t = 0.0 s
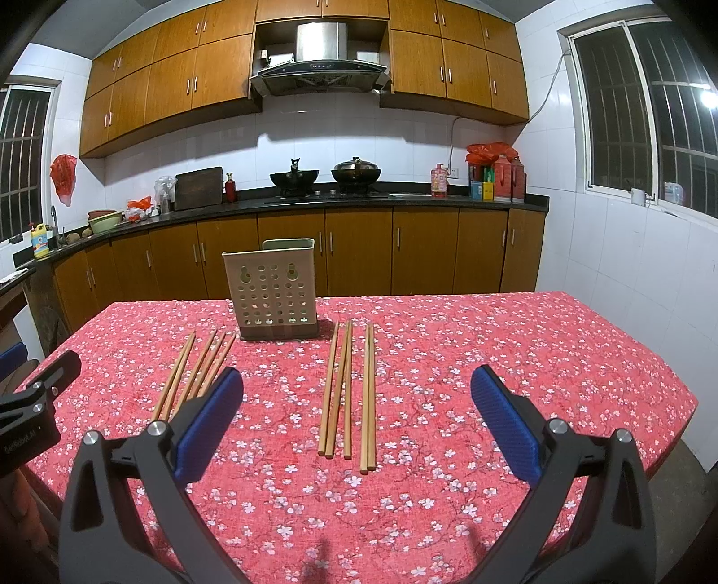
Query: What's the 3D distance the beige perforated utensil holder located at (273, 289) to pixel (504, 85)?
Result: roughly 7 feet
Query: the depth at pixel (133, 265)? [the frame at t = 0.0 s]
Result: roughly 5 feet
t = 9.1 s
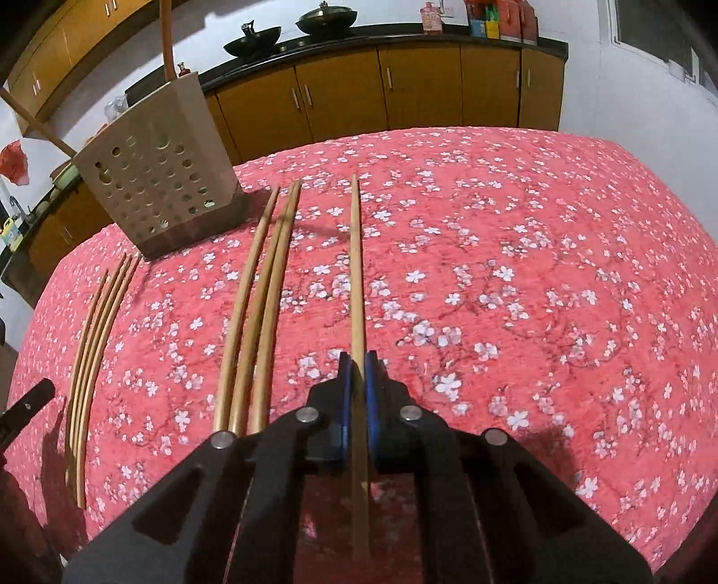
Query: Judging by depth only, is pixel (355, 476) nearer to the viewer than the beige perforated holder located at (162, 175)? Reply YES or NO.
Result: YES
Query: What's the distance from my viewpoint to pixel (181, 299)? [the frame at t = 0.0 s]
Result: roughly 5 feet
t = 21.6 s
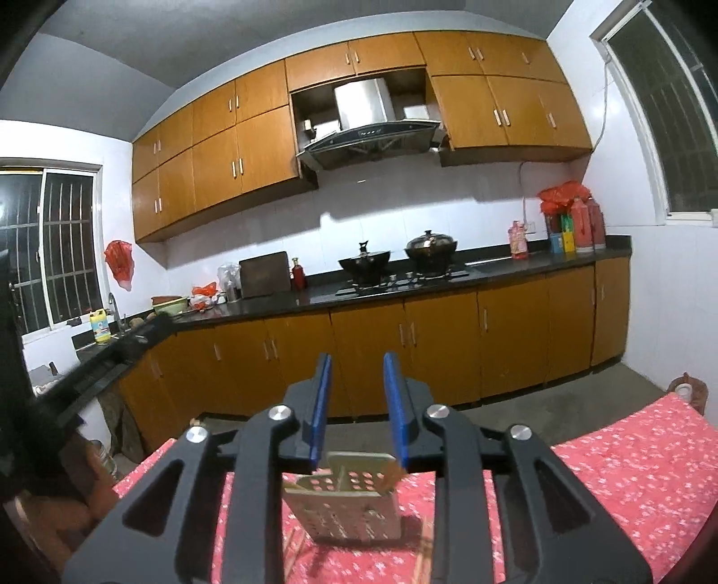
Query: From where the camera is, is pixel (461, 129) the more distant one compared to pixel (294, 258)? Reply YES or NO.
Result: NO
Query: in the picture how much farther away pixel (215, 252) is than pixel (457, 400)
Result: roughly 2 feet
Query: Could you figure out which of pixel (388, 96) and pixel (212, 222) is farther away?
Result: pixel (212, 222)
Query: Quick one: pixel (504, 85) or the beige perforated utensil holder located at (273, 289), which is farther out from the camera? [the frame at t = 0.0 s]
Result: pixel (504, 85)
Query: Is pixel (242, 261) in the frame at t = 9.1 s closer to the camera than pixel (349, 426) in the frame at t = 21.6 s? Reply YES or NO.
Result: YES
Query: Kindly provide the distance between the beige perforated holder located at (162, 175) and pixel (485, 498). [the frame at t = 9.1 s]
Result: roughly 1 foot
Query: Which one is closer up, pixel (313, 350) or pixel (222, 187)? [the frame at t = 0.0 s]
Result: pixel (313, 350)
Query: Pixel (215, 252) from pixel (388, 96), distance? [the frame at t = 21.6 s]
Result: roughly 6 feet
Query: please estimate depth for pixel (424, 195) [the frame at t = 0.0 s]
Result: roughly 6 feet
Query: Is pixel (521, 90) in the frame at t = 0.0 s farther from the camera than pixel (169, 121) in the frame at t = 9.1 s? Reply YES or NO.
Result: YES
